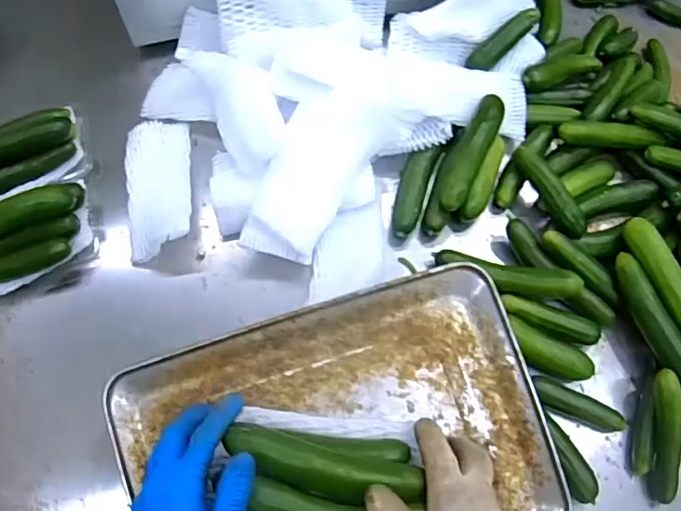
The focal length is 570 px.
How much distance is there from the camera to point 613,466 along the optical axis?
523mm

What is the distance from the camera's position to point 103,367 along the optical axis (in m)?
0.540

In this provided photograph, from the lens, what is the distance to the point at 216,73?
604 mm

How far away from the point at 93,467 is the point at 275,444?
26.9 cm

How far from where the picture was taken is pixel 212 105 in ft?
2.007

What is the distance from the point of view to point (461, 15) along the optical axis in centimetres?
64.0

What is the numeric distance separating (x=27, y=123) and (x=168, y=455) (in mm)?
441

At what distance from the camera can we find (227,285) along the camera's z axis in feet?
1.903

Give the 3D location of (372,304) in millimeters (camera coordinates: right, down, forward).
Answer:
(26, 39, 457)

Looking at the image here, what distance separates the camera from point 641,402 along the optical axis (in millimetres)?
542

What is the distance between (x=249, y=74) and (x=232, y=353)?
31.7 centimetres

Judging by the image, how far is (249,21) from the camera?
626 millimetres

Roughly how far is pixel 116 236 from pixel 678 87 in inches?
31.47

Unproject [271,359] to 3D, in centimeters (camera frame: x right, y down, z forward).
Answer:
(-5.4, 8.1, 44.2)

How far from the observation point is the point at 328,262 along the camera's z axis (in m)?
0.573

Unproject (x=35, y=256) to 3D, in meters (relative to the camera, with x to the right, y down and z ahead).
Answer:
(-0.313, -0.008, 0.531)

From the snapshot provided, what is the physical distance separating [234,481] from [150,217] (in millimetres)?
324
